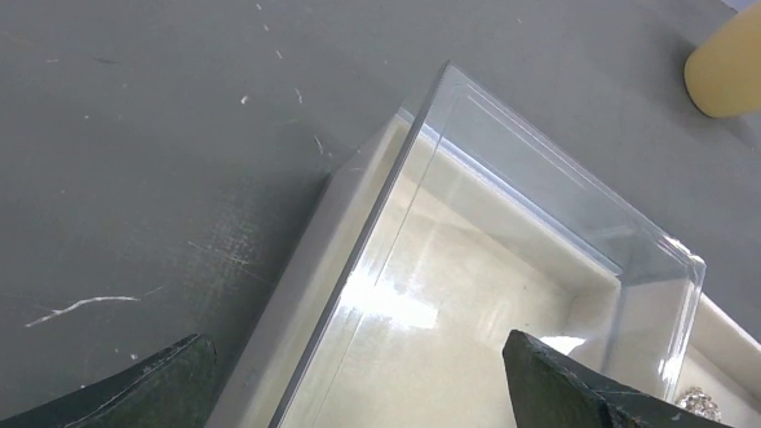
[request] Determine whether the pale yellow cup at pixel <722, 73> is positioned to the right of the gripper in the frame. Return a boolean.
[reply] True
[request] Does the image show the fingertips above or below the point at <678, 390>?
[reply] Above
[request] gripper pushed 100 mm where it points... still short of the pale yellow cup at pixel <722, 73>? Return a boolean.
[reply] True
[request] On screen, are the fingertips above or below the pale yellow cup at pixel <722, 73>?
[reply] Below
